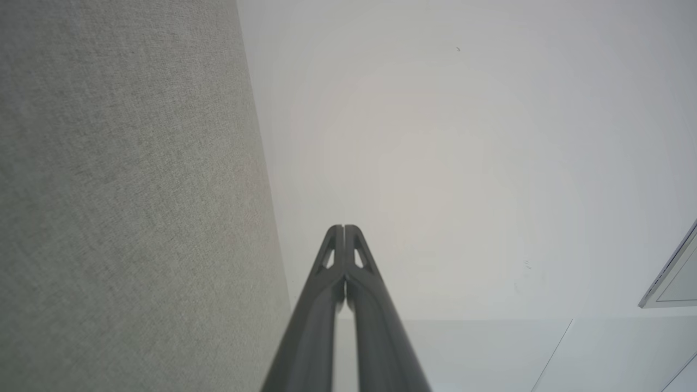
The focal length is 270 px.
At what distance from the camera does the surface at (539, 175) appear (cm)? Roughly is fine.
57 cm
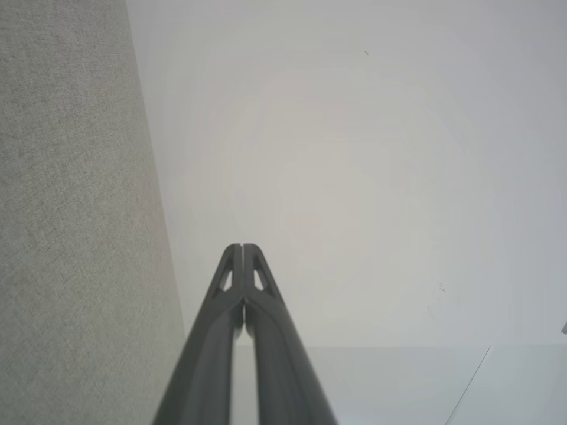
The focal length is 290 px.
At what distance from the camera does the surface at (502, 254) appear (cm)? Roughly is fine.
71 cm
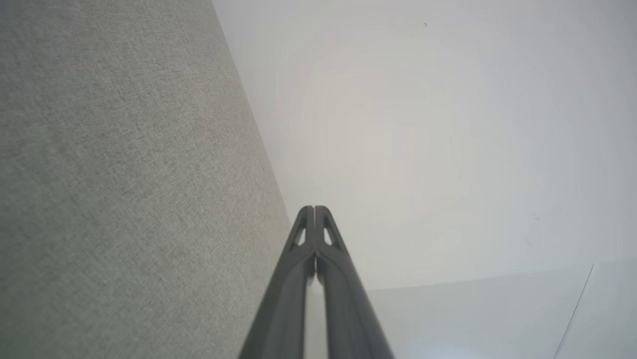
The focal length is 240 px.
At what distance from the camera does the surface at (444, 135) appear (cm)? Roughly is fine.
57 cm
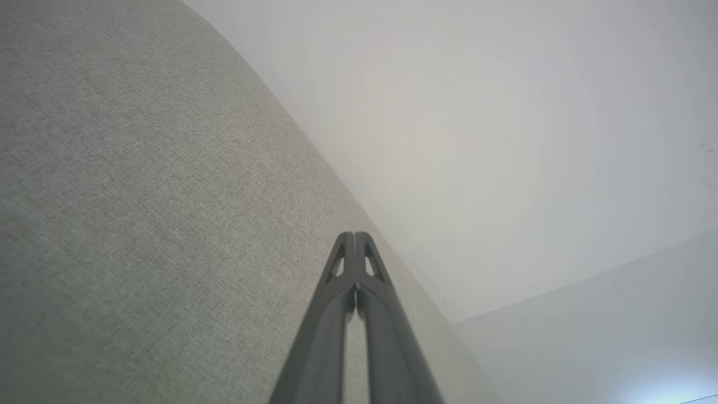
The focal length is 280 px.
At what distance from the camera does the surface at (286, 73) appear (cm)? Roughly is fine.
57 cm
